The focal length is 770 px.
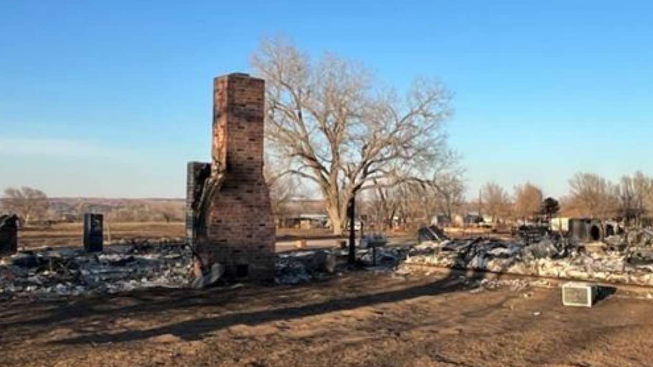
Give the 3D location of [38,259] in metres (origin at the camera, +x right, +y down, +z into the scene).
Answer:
(-6.51, 1.74, 18.02)

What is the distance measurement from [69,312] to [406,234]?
33071 mm

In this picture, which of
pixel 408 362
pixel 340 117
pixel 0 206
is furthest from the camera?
pixel 0 206

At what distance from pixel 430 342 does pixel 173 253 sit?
1440 centimetres

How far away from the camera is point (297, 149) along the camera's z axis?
49.0 meters

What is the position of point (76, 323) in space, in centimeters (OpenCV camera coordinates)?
(-319, 180, 1014)

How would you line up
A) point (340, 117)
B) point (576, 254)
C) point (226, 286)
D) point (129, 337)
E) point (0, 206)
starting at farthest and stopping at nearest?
point (0, 206)
point (340, 117)
point (576, 254)
point (226, 286)
point (129, 337)

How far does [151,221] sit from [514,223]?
1428 inches

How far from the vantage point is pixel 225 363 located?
24.8 ft

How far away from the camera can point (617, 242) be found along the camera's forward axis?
22.1m

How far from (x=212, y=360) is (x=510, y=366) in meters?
2.96

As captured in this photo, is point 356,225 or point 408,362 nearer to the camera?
point 408,362

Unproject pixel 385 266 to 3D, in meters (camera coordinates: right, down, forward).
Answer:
(1.49, 2.11, 19.47)

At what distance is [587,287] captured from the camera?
12584 millimetres

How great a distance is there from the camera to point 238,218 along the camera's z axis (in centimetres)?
1536

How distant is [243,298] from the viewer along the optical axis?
13188mm

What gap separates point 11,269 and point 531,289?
1071cm

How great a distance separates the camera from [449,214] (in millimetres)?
58254

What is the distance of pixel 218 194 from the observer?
15.2 meters

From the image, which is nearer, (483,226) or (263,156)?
(263,156)

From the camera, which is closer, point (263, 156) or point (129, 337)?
point (129, 337)

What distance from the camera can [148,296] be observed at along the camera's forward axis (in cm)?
1324

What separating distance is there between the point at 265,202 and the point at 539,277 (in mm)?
5776
